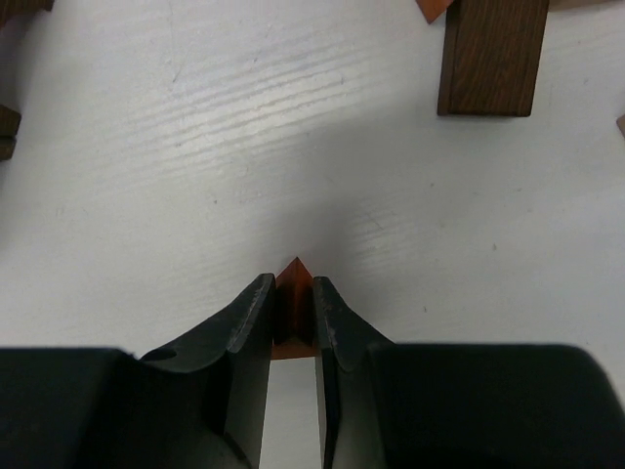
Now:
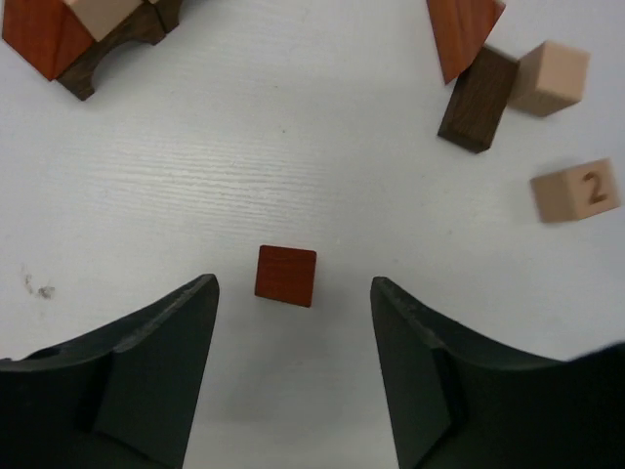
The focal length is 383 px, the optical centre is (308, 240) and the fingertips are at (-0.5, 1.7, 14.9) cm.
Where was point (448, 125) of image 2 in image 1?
[447, 106]
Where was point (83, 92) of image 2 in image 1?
out of view
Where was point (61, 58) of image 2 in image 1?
out of view
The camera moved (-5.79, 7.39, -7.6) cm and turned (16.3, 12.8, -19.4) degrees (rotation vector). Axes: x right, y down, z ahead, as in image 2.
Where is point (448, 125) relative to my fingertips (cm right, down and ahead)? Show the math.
Match in image 1: (447, 106)
Lens distortion: small
Corrected for the turn = (447, 106) rotated by (-16.3, -12.8, 19.4) degrees = (369, 257)
Shift in y = 257 − 125 = 132 px
Pixels from centre = 257 − 240 = 17 px
Depth = (focal length × move down − pixels from centre × move ahead) ÷ shift = (383 × 7.39 − 17 × (-7.6)) ÷ 132 = (2830.37 − (-129.2)) ÷ 132 = 2959.57 ÷ 132 = 22.4 cm
Right of the camera = (x − centre x) × depth ÷ focal length = (448 − 308) × 22.4 ÷ 383 = 8.2 cm
Down from the camera = (y − centre y) × depth ÷ focal length = (125 − 240) × 22.4 ÷ 383 = -6.7 cm
From the fingertips = (right, down, depth) − fingertips = (8.2, -6.7, 22.4) − (-0.5, 1.7, 14.9) = (8.7, -8.4, 7.5) cm
If I closed now, would that point be between the fingertips? no
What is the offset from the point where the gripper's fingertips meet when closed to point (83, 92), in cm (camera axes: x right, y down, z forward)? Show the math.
Match in image 1: out of view, so can't triangulate
Depth ≈ 19.7 cm
Right of the camera ≈ -11.8 cm
Down from the camera ≈ -7.8 cm
From the fingertips = (right, down, depth) − fingertips = (-11.8, -7.8, 19.7) − (-0.5, 1.7, 14.9) = (-11.3, -9.5, 4.8) cm
If I closed now, would that point be between the fingertips? no
